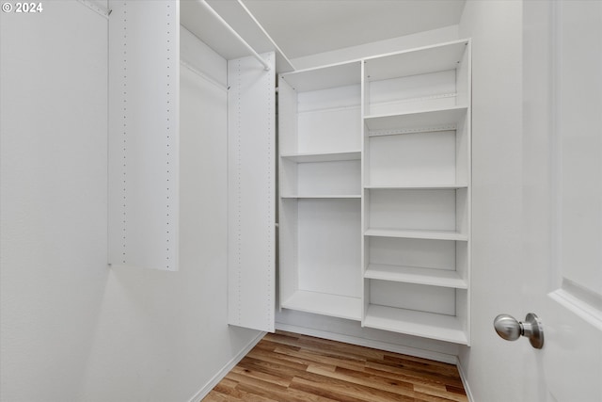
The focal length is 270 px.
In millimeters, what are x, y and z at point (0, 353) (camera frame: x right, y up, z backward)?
(-930, -472, -822)

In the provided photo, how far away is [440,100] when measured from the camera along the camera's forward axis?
6.70 ft

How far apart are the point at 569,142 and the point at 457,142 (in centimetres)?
172

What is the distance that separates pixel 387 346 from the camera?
7.23 ft

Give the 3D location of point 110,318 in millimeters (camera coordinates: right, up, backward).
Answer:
(-828, -511, -1154)

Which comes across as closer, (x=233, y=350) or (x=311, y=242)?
(x=233, y=350)

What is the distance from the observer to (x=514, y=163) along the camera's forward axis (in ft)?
3.40

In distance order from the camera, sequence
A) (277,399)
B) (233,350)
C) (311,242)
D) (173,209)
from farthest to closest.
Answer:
(311,242) > (233,350) > (277,399) > (173,209)

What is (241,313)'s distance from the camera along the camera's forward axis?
6.28 feet

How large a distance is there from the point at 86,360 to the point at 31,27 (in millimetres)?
1228

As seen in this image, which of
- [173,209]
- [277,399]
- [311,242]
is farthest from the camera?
[311,242]

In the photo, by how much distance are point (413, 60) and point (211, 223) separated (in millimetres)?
1809

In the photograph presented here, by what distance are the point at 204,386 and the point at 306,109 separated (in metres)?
2.26

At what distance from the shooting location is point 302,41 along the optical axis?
220 centimetres

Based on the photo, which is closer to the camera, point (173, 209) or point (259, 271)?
point (173, 209)

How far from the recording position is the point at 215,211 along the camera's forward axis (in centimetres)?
181

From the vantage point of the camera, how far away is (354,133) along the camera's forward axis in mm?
2285

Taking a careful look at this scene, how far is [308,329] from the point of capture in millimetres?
2443

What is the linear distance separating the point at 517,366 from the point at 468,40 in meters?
1.73

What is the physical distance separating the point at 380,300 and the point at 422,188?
995 millimetres

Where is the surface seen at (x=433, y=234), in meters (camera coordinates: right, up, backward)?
(0.90, -0.23, -1.82)

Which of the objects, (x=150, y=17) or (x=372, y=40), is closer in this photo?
(x=150, y=17)

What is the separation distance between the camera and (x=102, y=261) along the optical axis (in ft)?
3.68
